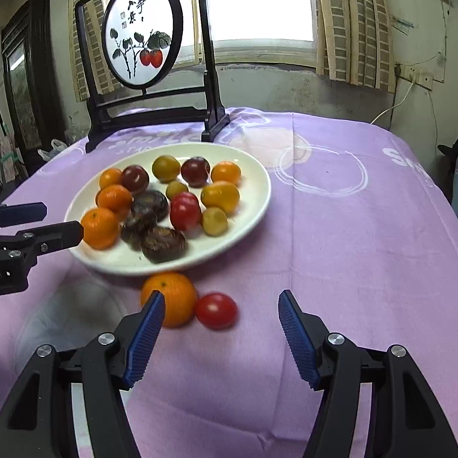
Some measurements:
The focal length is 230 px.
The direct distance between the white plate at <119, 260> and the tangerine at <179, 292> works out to nine centimetres.
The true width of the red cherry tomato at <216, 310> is three centimetres.
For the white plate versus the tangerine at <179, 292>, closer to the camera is the tangerine.
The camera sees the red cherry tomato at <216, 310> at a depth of sixteen centimetres.
